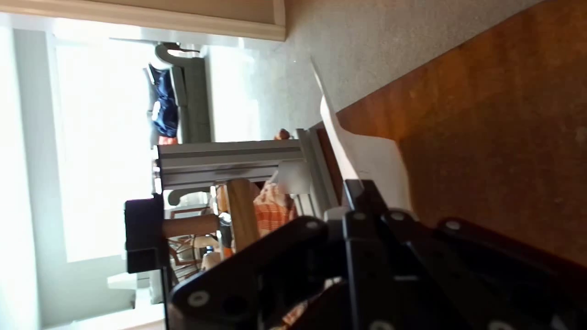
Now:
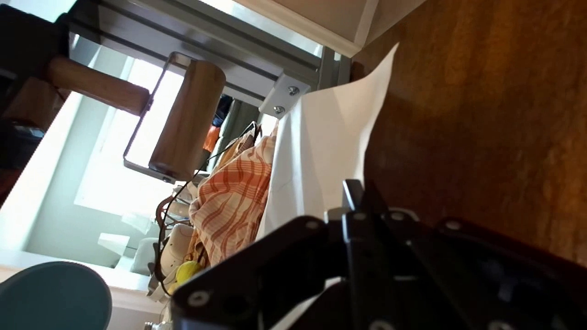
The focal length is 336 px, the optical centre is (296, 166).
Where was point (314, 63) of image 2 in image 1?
[297, 146]
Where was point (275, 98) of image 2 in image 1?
[279, 175]
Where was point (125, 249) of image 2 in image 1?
[137, 282]
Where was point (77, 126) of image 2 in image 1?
[36, 190]
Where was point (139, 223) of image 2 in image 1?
hidden
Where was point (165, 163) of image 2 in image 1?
hidden
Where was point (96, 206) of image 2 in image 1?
[91, 255]
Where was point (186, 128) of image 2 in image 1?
[247, 227]
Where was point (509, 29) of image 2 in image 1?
[405, 143]
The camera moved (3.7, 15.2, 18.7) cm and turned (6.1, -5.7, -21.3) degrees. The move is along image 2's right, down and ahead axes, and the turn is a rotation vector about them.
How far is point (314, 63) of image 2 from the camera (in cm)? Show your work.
In image 1: (297, 146)
Lens distortion: small
With the camera's turn undone = (297, 146) rotated by (-6.1, 5.7, 21.3) degrees = (330, 189)
Shift in y = 189 − 63 = 126 px
Pixels from centre = 189 − 166 = 23 px
Depth = (focal length × move down − pixels from centre × move ahead) ÷ shift = (336 × 15.2 − 23 × 18.7) ÷ 126 = (5107.2 − 430.1) ÷ 126 = 4677.1 ÷ 126 = 37.1 cm
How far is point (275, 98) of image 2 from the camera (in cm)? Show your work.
In image 1: (279, 175)
Lens distortion: small
With the camera's turn undone = (279, 175) rotated by (-6.1, 5.7, 21.3) degrees = (303, 210)
Shift in y = 210 − 98 = 112 px
Pixels from centre = 210 − 166 = 44 px
Depth = (focal length × move down − pixels from centre × move ahead) ÷ shift = (336 × 15.2 − 44 × 18.7) ÷ 112 = (5107.2 − 822.8) ÷ 112 = 4284.4 ÷ 112 = 38.3 cm
